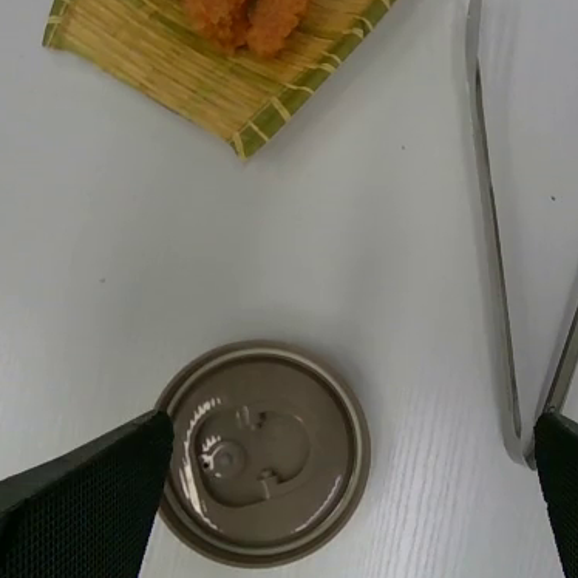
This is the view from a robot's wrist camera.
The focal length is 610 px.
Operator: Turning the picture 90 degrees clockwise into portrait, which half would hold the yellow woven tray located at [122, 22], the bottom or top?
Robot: top
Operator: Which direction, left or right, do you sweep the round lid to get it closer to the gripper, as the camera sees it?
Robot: right
